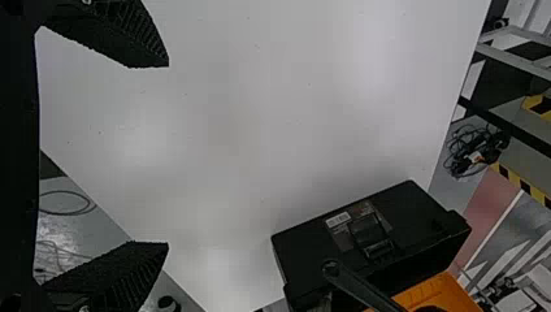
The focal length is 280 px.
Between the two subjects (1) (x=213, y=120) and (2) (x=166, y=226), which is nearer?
(1) (x=213, y=120)

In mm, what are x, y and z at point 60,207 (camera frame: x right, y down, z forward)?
(-932, 228, 1209)

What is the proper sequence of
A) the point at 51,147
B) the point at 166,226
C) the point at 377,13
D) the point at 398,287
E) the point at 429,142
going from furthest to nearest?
the point at 398,287 > the point at 429,142 > the point at 166,226 > the point at 377,13 > the point at 51,147

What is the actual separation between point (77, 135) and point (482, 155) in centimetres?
260.3

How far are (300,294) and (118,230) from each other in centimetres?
126.9

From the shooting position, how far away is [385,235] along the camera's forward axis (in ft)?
1.645

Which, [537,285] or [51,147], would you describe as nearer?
[51,147]

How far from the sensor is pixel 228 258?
0.552 meters

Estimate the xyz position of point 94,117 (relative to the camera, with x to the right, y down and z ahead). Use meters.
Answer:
(-0.194, -0.040, 0.299)

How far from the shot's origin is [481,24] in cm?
40.7

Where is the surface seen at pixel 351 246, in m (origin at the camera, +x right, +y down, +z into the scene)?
(0.137, 0.165, 0.507)

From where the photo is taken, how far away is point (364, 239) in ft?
1.636

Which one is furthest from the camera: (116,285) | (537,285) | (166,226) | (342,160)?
(537,285)

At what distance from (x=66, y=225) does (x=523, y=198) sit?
175.64 inches

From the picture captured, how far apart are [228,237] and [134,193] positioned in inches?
7.69

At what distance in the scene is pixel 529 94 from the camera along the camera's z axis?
1.926 meters

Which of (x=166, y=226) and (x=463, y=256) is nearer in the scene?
(x=166, y=226)

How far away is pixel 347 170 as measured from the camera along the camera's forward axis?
51.4 cm

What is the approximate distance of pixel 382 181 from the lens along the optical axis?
1.899 ft

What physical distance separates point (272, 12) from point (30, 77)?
0.254 metres

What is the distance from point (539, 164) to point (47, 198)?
301.2 cm

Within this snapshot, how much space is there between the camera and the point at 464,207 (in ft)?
9.564

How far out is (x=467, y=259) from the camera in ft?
13.582
